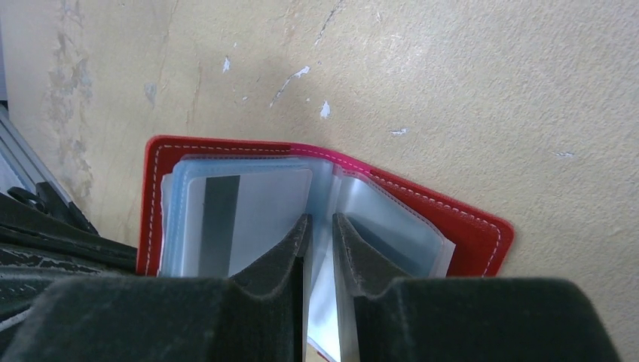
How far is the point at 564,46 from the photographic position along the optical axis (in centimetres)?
9.6

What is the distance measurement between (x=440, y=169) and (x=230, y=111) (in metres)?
0.121

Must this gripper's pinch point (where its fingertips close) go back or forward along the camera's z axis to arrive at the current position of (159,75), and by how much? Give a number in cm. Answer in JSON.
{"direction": "forward", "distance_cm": 6.9}

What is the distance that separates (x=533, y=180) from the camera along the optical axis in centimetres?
10.7

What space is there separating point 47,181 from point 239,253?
15.48 inches

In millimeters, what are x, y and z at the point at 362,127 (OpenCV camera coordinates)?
(16, -25, 140)

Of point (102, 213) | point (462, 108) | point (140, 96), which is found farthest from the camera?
point (102, 213)

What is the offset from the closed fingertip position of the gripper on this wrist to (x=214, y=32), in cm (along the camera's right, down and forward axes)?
(-6.0, -10.1, 3.1)

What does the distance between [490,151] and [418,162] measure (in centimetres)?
2.6

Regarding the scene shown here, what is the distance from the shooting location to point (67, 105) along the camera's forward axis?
0.320 meters

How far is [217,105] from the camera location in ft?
0.626

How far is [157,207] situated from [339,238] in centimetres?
6.4

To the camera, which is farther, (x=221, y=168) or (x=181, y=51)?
(x=181, y=51)

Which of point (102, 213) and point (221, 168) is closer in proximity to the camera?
point (221, 168)

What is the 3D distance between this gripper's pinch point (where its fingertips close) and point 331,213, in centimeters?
0.5

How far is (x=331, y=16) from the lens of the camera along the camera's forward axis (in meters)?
0.138

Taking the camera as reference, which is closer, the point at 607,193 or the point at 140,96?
the point at 607,193

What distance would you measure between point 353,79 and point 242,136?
0.076 metres

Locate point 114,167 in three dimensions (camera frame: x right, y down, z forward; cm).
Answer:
(-18.6, -1.7, 28.5)

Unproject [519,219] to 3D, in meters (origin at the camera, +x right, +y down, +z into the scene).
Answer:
(0.067, 0.011, 0.112)

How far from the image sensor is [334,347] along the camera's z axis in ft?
0.506

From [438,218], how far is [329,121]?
63mm

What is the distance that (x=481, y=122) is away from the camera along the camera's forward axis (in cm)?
11.3

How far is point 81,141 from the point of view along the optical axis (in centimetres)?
31.7

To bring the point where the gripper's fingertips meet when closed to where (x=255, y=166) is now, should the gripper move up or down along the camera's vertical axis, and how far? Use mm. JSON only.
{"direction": "up", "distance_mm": 23}

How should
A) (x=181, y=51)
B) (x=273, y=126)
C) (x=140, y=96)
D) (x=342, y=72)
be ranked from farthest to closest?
(x=140, y=96)
(x=181, y=51)
(x=273, y=126)
(x=342, y=72)

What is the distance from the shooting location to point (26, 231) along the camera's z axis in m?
0.113
